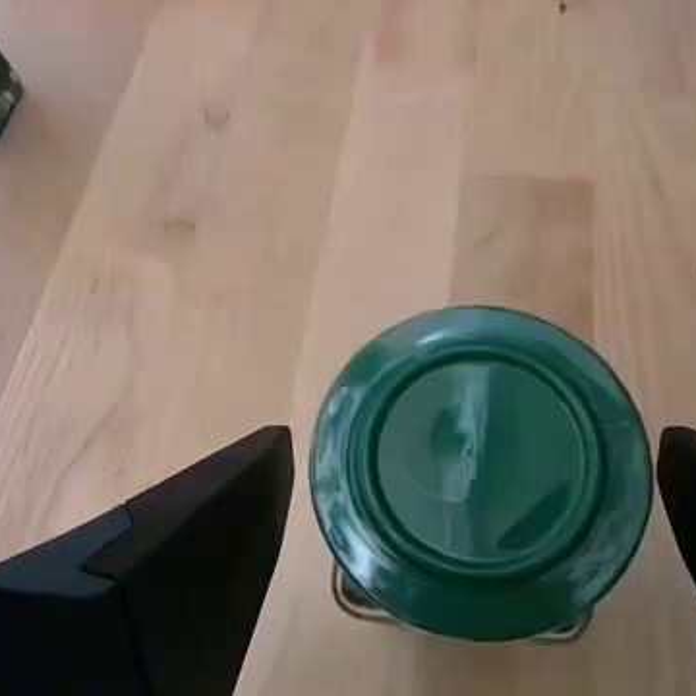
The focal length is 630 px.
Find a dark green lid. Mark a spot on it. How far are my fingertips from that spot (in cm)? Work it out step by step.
Where the fingertips would meet: at (475, 463), depth ≈ 11.0 cm
Dark green lid: at (480, 461), depth ≈ 8.0 cm
Ahead = object depth − fingertip depth = 8.0 − 11.0 = -3.0 cm
Right of the fingertips ≈ -0.2 cm
Down from the fingertips ≈ -0.5 cm
Distance = √(ahead² + right² + down²) = √((-3.0)² + (-0.2)² + (-0.5)²) = 3.0 cm
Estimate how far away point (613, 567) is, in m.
0.076
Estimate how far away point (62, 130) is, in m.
0.245
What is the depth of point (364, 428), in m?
0.082
